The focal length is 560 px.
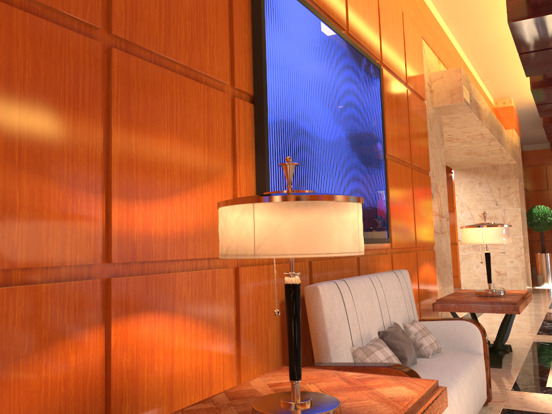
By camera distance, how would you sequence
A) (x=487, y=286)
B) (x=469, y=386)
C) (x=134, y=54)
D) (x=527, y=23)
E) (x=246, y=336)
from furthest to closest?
(x=487, y=286), (x=527, y=23), (x=469, y=386), (x=246, y=336), (x=134, y=54)

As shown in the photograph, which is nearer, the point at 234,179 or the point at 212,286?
the point at 212,286

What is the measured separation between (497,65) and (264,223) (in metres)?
9.45

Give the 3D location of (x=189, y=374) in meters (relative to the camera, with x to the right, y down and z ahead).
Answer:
(-0.34, 0.65, 2.19)

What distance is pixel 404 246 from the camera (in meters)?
5.01

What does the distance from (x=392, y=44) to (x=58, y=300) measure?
4255 millimetres

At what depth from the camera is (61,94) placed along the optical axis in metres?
1.71

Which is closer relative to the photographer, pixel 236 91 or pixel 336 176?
pixel 236 91

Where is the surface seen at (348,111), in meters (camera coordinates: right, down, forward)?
(0.50, -0.66, 3.81)

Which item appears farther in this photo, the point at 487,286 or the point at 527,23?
the point at 487,286

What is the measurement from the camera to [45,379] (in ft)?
5.28

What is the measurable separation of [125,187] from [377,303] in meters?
1.91

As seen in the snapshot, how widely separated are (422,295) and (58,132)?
4.41 m

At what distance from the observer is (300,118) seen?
3.12m

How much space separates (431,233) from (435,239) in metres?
0.37

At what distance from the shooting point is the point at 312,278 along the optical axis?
3254 millimetres

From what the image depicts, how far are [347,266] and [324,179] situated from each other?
0.70 meters

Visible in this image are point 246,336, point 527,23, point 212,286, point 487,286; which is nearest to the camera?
point 212,286

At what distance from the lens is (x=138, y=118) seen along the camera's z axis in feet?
6.60

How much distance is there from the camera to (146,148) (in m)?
2.04

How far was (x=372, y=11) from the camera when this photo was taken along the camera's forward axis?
463 cm

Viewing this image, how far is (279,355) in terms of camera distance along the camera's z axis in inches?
112

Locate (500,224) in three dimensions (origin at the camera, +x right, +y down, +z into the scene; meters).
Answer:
(2.08, 0.16, 5.20)
